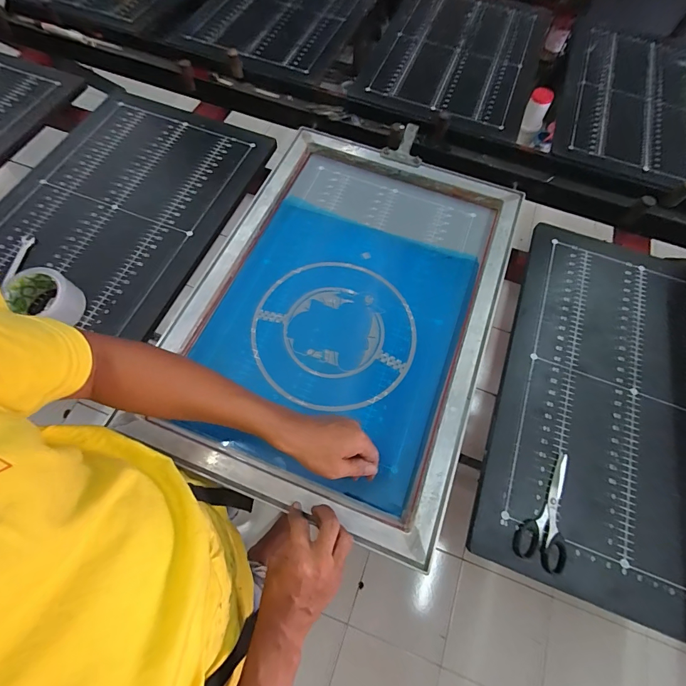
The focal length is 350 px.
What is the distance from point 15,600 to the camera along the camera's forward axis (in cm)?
17.4

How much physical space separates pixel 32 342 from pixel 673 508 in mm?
787

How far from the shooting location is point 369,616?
1167 mm

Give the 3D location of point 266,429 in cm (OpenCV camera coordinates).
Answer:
(-8.7, 9.8, 39.5)

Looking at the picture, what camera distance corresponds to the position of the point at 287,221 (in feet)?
2.165

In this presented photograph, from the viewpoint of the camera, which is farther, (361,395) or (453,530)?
(453,530)

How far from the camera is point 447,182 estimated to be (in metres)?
0.690

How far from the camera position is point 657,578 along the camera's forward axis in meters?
0.456

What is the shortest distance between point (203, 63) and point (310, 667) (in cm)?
172.5

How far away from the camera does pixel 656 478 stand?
1.672 ft

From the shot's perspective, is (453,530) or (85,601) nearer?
(85,601)

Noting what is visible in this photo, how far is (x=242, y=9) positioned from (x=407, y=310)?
1.030 m

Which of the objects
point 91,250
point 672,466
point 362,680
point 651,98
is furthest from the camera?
point 362,680

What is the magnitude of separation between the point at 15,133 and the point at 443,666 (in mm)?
1837

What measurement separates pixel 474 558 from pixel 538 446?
96.8 centimetres

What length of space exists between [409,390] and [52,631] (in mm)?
443

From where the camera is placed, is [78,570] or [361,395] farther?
[361,395]

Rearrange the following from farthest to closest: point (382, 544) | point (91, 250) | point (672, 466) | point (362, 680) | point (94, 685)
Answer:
point (362, 680)
point (91, 250)
point (672, 466)
point (382, 544)
point (94, 685)

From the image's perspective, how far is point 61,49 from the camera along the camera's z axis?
86.5 centimetres

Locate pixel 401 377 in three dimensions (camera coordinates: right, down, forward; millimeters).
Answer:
(91, 54, 546)

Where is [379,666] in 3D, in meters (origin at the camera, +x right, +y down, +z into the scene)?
(0.115, 1.033, 1.112)

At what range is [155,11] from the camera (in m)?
0.955

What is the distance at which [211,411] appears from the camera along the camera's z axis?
38.0cm
